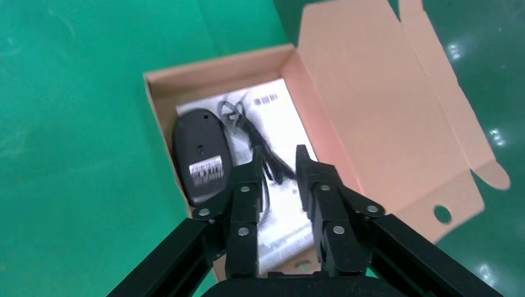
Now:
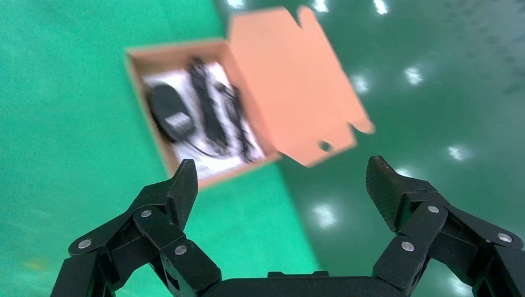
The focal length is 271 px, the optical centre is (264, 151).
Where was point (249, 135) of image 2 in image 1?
hidden
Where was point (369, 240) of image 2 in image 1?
out of view
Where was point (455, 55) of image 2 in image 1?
out of view
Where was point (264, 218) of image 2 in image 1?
out of view
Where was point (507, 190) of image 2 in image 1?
out of view
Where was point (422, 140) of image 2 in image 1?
out of view
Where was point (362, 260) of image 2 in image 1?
out of view
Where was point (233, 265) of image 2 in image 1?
out of view
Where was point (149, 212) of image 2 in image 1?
on the gripper
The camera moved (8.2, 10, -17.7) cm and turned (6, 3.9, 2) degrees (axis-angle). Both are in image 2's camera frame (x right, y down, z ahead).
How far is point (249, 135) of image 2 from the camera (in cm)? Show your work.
Match in image 1: hidden, so can't triangulate
Estimated depth ≈ 52.0 cm
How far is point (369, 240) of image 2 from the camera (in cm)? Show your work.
Match in image 1: out of view, so can't triangulate
Estimated depth ≈ 54.7 cm
